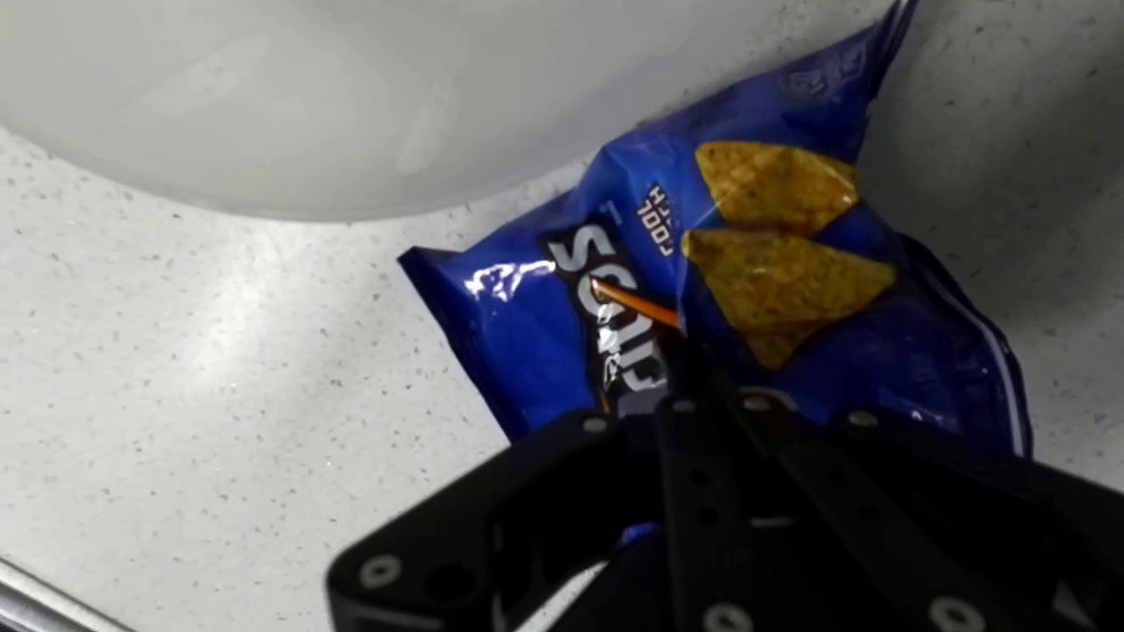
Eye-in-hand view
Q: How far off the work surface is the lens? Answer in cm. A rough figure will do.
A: 19
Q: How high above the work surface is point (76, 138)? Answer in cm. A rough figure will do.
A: 8
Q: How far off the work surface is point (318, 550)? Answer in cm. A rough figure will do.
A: 0
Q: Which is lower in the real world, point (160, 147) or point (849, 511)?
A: point (160, 147)
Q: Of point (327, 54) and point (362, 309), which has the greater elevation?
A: point (327, 54)
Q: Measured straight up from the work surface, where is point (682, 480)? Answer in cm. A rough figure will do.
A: 12
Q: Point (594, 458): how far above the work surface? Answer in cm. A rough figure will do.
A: 10
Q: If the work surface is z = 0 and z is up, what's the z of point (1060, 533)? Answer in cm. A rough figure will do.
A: 12
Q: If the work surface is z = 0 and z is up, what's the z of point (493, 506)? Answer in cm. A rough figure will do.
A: 12
